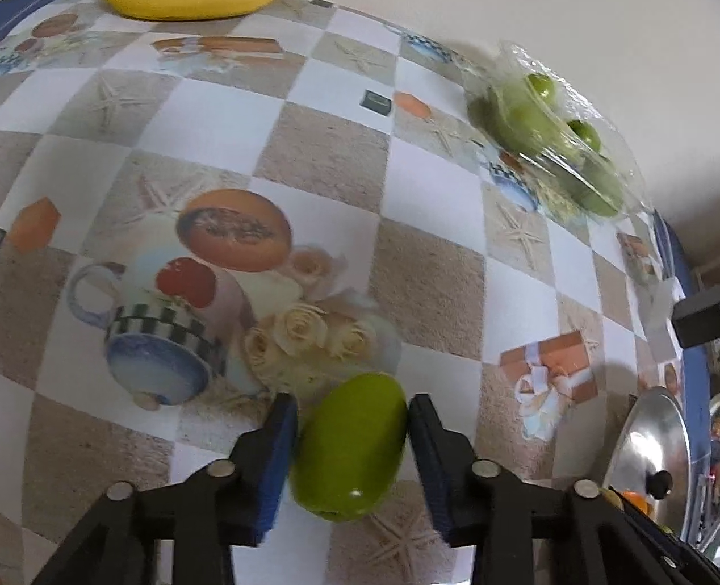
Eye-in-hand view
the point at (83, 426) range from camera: 9 centimetres.
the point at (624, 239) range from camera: 29 centimetres.
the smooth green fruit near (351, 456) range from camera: 10 centimetres.
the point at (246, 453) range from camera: 8 centimetres.
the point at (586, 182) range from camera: 23 centimetres.
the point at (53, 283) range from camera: 10 centimetres.
